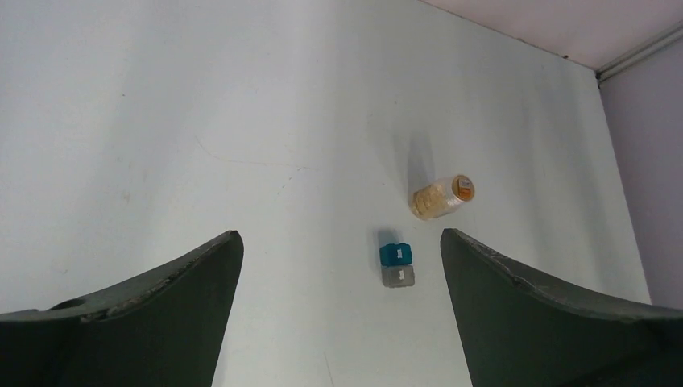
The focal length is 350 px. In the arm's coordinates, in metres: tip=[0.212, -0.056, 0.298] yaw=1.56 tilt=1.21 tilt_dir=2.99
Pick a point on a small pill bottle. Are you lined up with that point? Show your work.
Small pill bottle: at (447, 193)
Spot straight below the gripper: (252, 282)
Offset right in the picture: about 0.232 m
Offset up in the picture: about 0.114 m
Picture right, in the arm's axes = (cos(yaw), sin(yaw)) = (cos(1.56), sin(1.56)) = (0.011, 1.000)
Picture up, in the arm's axes = (-sin(yaw), cos(yaw)) = (-1.000, 0.011)
Move = offset right * picture right + offset up * picture up = 0.232 * (0.011, 1.000) + 0.114 * (-1.000, 0.011) = (-0.111, 0.233) m
Goal = tip + move = (0.212, -0.056) + (-0.111, 0.233) = (0.101, 0.177) m
Distance to move = sqrt((-0.111)^2 + 0.233^2) = 0.258 m
Lined up (within 0.02 m)? 0.258 >= 0.02, so no
